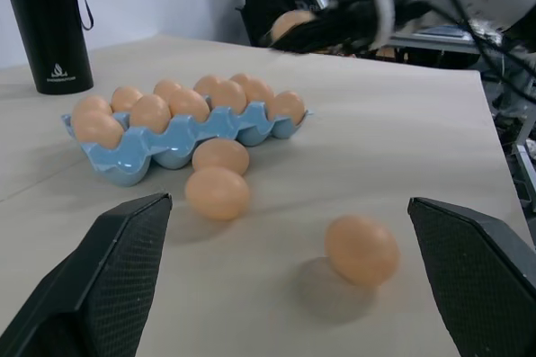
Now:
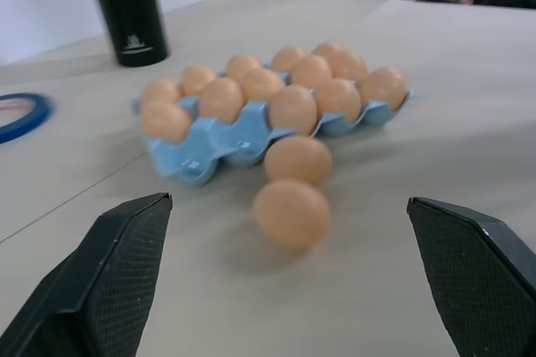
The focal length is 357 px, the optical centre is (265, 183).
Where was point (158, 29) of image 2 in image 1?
[82, 60]
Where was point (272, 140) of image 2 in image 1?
[198, 142]
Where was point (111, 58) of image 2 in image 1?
[33, 85]
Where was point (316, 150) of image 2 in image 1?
[236, 148]
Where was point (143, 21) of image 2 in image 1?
[68, 52]
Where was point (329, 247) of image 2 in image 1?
[250, 221]
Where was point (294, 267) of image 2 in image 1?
[222, 236]
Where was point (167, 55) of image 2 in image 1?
[90, 86]
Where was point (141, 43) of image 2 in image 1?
[64, 73]
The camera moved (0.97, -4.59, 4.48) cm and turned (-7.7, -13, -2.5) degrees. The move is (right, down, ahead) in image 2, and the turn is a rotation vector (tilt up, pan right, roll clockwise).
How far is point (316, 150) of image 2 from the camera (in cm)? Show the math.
In image 1: (236, 148)
Lens distortion: small
Corrected for the turn = (236, 148) rotated by (7.7, 13, 2.5) degrees = (320, 98)
Disparity in y = 98 - 150 = -52 px
Pixels from centre = 98 - 183 = -85 px
Depth = (focal length * move down - pixels from centre * move ahead) / disparity = (357 * (-4.59) - (-85) * 4.48) / (-52) = (-1638.63 - (-380.8)) / (-52) = -1257.83 / (-52) = 24.2 cm
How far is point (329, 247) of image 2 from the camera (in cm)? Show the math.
In image 1: (250, 221)
Lens distortion: small
Corrected for the turn = (250, 221) rotated by (7.7, 13, 2.5) degrees = (331, 174)
Disparity in y = 174 - 247 = -73 px
Pixels from centre = 174 - 183 = -9 px
Depth = (focal length * move down - pixels from centre * move ahead) / disparity = (357 * (-4.59) - (-9) * 4.48) / (-73) = (-1638.63 - (-40.32)) / (-73) = -1598.31 / (-73) = 21.9 cm
